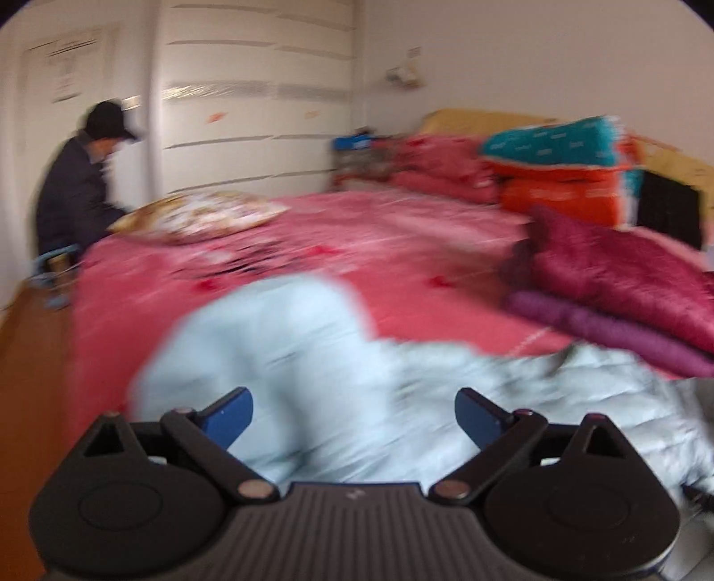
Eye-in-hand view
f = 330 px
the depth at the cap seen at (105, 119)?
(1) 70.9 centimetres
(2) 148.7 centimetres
1
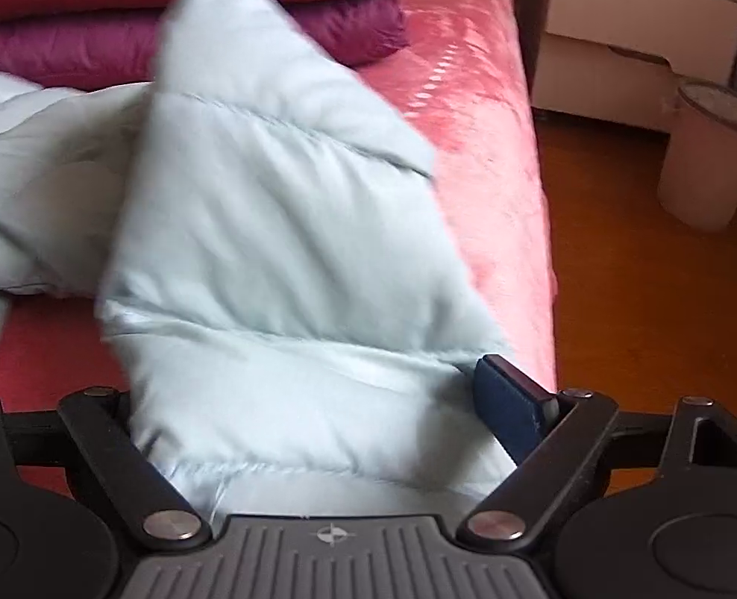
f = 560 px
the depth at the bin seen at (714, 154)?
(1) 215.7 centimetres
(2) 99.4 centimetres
2
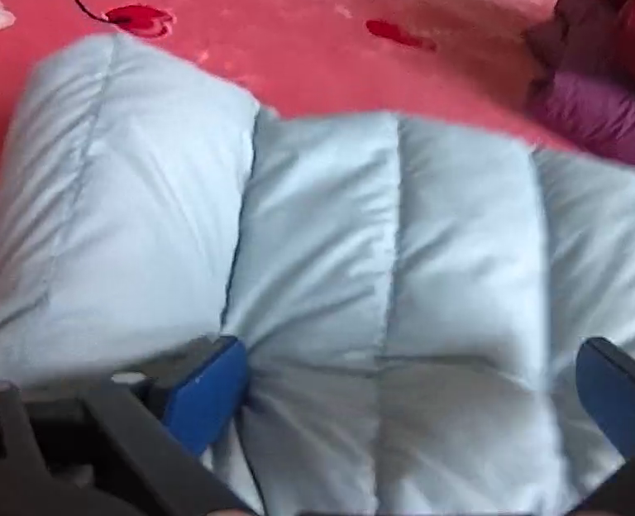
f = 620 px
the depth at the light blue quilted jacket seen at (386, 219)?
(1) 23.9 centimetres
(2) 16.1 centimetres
2
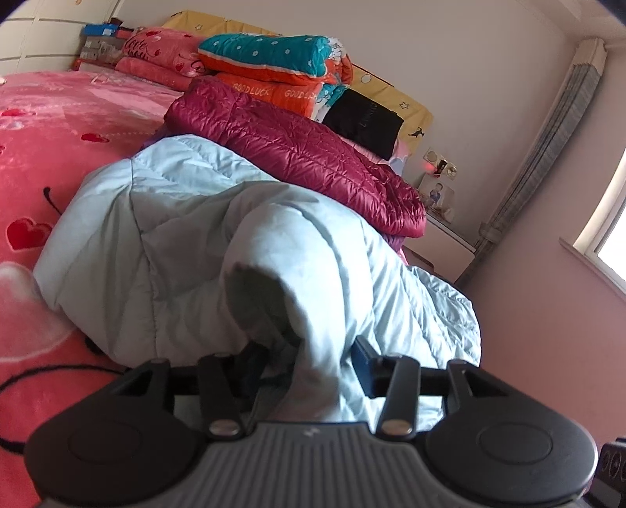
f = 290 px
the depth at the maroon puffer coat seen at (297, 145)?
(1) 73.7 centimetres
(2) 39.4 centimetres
2
